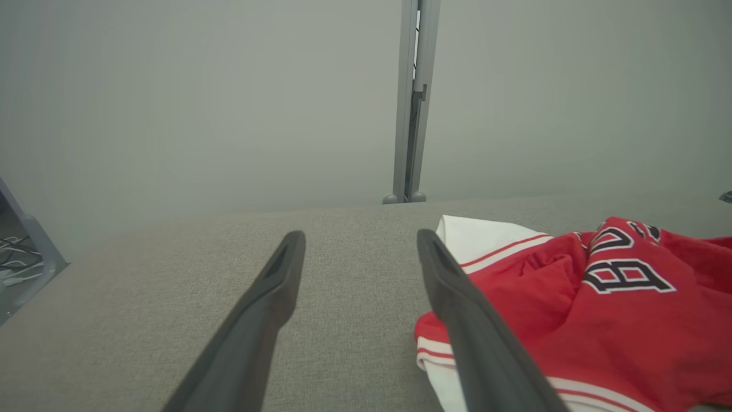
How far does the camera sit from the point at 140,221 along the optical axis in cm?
72.1

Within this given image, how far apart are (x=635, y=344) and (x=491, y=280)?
3.96 inches

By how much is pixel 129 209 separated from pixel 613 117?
123.9 centimetres

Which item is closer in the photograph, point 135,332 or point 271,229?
point 135,332

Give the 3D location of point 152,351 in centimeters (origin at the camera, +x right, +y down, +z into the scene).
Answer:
(-17.5, 10.8, 22.3)

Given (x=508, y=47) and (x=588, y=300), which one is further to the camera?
(x=508, y=47)

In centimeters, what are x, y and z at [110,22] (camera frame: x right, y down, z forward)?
(-48.2, -36.8, 49.6)

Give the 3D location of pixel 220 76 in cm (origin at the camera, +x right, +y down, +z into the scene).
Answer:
(-30.0, -29.1, 56.6)

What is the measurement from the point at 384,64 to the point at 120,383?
62.5 cm

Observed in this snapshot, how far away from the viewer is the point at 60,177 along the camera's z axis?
64.1cm

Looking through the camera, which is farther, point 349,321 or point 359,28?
point 359,28

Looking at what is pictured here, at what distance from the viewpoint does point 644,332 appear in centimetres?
17.9

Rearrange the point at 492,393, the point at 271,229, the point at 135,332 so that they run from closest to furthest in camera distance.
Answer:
the point at 492,393 < the point at 135,332 < the point at 271,229

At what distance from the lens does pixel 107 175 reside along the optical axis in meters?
0.652

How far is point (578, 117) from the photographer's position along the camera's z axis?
67.0 cm

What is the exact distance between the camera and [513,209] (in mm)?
423

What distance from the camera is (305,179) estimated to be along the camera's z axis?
70.2 centimetres

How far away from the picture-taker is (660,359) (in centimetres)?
17.4

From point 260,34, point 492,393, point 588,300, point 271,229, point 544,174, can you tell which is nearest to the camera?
point 492,393

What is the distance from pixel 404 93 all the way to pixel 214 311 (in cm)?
55.6

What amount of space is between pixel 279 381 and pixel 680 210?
2.024 feet

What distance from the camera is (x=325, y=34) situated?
544 mm

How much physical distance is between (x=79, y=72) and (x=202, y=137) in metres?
0.256
